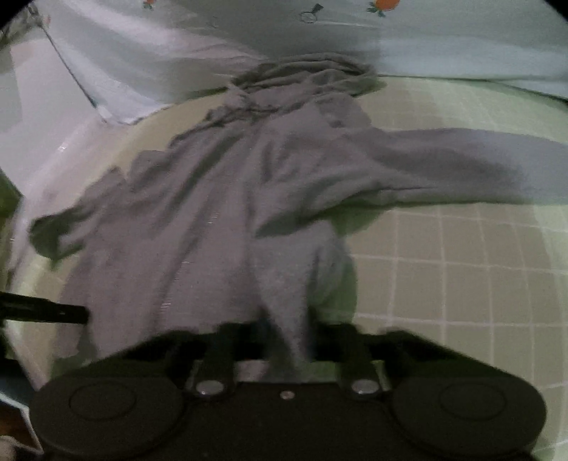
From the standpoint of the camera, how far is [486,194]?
181mm

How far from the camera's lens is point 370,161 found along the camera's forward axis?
223mm

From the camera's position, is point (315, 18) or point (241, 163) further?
point (315, 18)

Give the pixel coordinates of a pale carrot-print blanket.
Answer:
(462, 43)

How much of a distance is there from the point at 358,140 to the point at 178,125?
38.8cm

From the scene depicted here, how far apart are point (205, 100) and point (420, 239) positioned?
1.742 ft

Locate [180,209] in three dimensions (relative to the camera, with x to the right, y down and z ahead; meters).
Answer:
(-0.120, -0.038, 0.267)

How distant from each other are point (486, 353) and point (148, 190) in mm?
368

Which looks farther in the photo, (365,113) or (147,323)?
(365,113)

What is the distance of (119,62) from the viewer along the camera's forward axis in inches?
17.04

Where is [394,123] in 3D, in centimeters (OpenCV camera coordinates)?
(12.4, -14.5, 27.6)

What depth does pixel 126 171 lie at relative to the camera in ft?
1.313

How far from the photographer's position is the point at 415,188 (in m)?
0.199

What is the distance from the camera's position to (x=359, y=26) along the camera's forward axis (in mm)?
317

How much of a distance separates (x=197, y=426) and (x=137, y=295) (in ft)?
0.670

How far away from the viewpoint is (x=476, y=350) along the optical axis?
12.4 centimetres

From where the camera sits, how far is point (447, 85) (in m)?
0.327

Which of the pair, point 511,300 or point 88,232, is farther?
point 88,232
